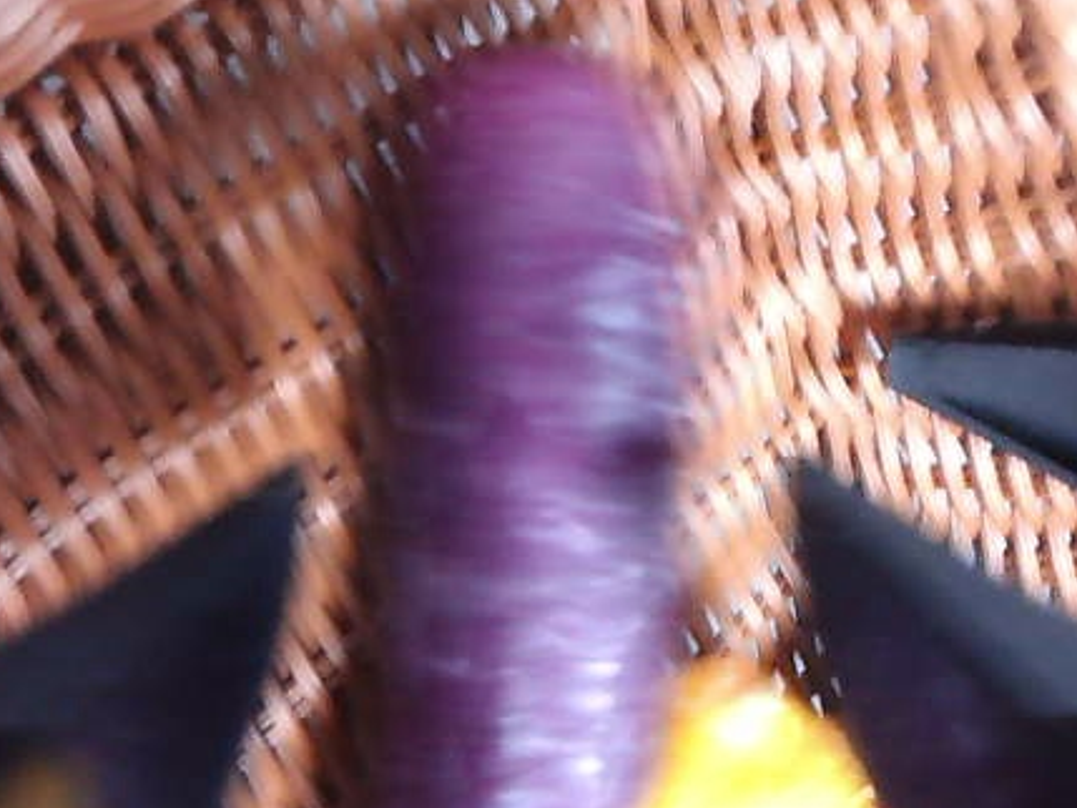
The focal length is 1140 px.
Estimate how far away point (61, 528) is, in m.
0.166
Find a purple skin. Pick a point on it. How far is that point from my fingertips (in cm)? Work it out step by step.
Where the fingertips would meet: at (547, 488), depth ≈ 13.3 cm
Purple skin: at (525, 558), depth ≈ 12.6 cm
Forward = object depth - fingertip depth = 12.6 - 13.3 = -0.7 cm
Right of the fingertips ≈ -0.2 cm
Down from the fingertips ≈ 0.6 cm
Straight-line distance = sqrt(forward^2 + right^2 + down^2) = sqrt((-0.7)^2 + (-0.2)^2 + 0.6^2) = 0.9 cm
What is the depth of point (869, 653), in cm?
8.5
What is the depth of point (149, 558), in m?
0.090
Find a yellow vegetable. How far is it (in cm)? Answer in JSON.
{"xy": [711, 801], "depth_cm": 8.7}
